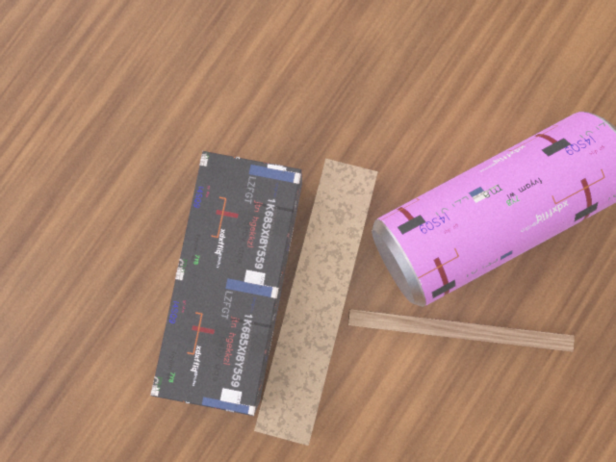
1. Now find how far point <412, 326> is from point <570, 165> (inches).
4.7
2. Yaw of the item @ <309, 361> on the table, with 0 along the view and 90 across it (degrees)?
15
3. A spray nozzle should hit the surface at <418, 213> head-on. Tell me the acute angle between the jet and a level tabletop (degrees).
46
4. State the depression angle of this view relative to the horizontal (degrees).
84
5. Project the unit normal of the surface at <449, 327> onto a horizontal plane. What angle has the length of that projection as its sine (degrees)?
0
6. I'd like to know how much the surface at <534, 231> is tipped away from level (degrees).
44
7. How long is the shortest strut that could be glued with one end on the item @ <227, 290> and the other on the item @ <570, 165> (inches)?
1.7
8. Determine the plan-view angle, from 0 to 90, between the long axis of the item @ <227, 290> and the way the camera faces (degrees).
11
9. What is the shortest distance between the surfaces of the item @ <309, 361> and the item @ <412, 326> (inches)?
0.2
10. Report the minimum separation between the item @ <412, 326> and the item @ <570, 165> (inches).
0.4
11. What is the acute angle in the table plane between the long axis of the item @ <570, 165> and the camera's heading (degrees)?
62
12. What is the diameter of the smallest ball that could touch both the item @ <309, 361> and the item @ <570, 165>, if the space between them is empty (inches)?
0.2
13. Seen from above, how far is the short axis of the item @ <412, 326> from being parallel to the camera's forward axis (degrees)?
7
